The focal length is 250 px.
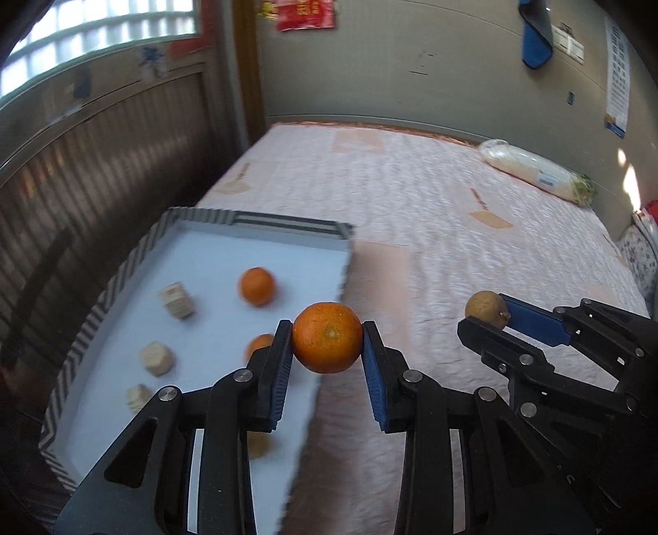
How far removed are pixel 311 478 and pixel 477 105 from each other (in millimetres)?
889

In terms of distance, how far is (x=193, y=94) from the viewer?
1.341 ft

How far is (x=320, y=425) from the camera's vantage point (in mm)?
150

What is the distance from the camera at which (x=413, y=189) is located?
13.62 inches

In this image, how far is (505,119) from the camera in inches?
21.37

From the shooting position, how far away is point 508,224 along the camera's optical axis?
0.983 ft

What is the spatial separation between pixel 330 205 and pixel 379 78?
54.2cm

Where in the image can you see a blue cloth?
[536,37]

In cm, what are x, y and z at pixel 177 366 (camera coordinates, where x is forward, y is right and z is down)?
(17.2, -12.2, 8.1)

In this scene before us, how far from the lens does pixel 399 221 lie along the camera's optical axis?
0.29 m

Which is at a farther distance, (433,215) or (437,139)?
(437,139)

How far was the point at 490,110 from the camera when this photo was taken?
53.9cm

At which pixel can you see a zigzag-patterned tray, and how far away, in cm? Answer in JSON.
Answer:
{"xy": [123, 268], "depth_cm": 20.1}

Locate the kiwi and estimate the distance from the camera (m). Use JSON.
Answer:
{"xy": [485, 309], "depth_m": 0.118}

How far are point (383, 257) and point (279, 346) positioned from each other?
0.586 ft

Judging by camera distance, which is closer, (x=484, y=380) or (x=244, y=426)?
(x=244, y=426)

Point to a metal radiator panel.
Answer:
(95, 173)

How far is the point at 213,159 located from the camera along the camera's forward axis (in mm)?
560

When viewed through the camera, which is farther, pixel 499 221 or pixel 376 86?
pixel 376 86

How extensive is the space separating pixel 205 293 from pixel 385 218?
21.8 centimetres

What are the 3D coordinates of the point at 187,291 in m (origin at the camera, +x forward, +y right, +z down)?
(0.224, -0.136, 0.023)
